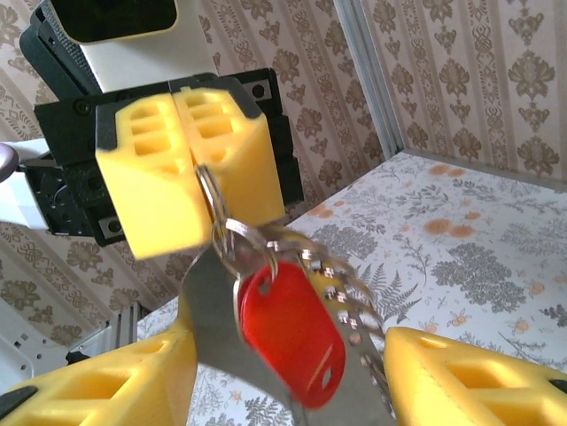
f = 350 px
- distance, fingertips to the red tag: 21 millimetres.
